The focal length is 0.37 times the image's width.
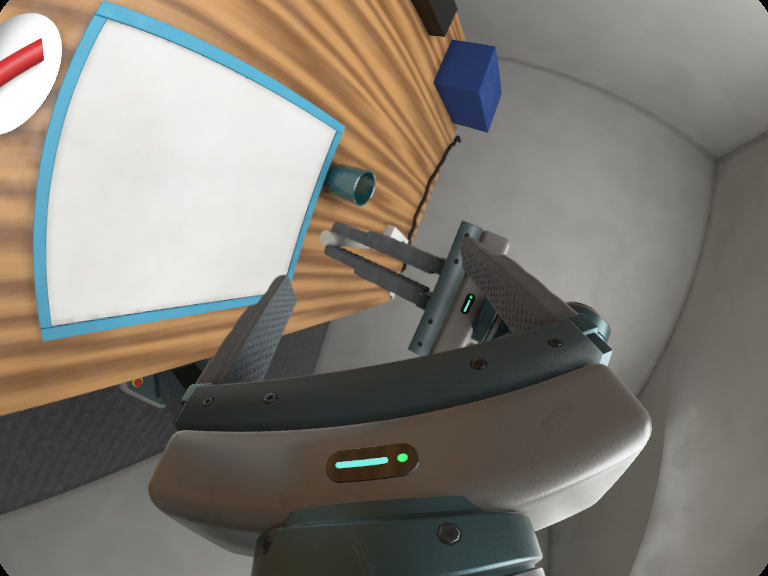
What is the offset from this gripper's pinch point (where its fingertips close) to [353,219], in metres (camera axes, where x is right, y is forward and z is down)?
(-0.071, 0.502, -0.162)

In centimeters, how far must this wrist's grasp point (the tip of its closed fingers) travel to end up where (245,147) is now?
30.5

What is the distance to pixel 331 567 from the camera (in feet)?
0.09

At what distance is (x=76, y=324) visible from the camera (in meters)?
0.20

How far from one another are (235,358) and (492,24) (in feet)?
7.63

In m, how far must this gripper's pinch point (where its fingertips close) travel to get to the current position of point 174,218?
0.29

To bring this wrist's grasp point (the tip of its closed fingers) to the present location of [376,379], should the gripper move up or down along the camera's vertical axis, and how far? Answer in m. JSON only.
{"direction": "down", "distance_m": 0.037}

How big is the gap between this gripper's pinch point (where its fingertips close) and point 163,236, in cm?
30.1

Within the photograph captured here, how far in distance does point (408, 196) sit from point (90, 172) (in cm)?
88.7

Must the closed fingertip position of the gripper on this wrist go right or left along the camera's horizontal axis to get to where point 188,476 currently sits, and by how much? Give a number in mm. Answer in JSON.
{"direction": "left", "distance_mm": 42}

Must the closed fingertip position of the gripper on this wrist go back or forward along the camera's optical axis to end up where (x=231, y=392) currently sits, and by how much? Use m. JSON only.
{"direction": "back", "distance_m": 0.131}

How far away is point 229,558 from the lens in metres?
0.78

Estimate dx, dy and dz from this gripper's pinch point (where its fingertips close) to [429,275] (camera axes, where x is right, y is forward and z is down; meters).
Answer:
(0.335, 1.835, -0.078)

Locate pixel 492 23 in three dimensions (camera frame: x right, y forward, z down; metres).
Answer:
(0.745, 1.253, -1.816)

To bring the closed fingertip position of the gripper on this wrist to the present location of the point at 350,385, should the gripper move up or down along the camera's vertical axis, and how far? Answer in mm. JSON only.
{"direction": "down", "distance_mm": 39}

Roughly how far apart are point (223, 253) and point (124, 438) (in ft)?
4.75

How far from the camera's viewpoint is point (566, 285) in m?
1.65

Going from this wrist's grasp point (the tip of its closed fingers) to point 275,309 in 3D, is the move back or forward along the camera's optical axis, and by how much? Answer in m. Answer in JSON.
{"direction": "back", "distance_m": 0.038}

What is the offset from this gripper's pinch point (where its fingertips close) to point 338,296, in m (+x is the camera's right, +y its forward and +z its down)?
(-0.126, 0.613, 0.037)

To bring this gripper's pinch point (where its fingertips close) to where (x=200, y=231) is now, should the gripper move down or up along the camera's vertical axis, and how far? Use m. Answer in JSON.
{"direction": "up", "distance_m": 0.068}
